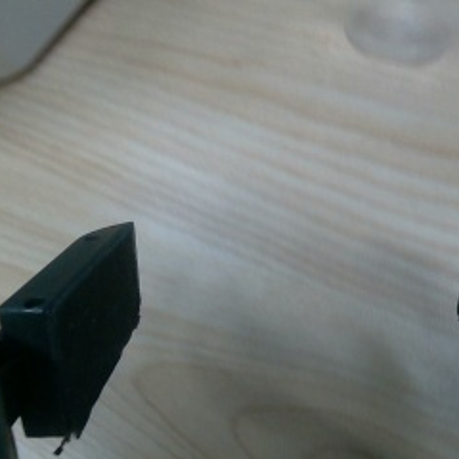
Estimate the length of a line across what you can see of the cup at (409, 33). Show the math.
Actual span ≈ 5.0 cm
Endpoints: (347, 33), (456, 33)
Apparent span = 456 − 347 = 109 px
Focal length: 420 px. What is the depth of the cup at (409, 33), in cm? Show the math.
Distance from the camera = focal length × actual span / apparent span = 420 × 5.0 / 109 = 19.3 cm
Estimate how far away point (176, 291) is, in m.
0.130
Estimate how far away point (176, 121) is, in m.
0.164
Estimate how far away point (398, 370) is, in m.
0.118
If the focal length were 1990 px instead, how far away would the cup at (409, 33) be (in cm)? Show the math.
Distance from the camera = focal length × actual span / apparent span = 1990 × 5.0 / 109 = 91.3 cm
